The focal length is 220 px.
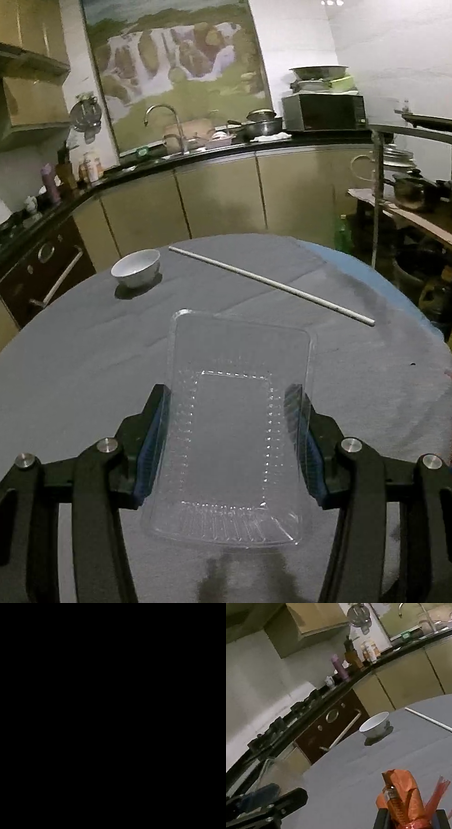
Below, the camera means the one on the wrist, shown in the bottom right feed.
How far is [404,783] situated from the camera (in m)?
0.117

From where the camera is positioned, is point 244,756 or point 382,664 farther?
point 382,664

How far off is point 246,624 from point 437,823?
5.629 feet

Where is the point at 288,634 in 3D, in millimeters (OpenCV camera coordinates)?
(-440, -651, 1666)

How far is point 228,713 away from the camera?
1.349 metres

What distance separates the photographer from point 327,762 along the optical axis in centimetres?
86.0

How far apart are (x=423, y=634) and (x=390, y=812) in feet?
6.715

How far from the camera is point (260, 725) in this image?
1505mm

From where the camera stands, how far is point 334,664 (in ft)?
5.871

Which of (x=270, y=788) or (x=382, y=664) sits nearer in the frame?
(x=270, y=788)

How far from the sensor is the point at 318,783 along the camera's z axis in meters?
0.730

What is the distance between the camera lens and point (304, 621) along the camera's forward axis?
5.437 ft

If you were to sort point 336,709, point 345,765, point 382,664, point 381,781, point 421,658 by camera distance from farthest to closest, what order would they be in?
point 382,664 → point 421,658 → point 336,709 → point 345,765 → point 381,781

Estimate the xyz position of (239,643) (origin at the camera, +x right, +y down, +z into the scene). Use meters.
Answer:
(-0.819, -0.584, 1.546)

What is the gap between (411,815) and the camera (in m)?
0.100

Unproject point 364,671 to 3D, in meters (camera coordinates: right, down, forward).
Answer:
(0.171, -0.324, 1.570)

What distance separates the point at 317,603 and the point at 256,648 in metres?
0.677

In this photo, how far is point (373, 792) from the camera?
0.486 m

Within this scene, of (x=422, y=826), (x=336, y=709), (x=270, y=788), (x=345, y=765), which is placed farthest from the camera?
(x=336, y=709)

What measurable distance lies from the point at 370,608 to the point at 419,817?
2.272 meters

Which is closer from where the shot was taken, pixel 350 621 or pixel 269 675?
pixel 269 675

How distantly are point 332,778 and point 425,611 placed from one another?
5.588 feet

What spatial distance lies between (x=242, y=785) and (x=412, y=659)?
52.19 inches
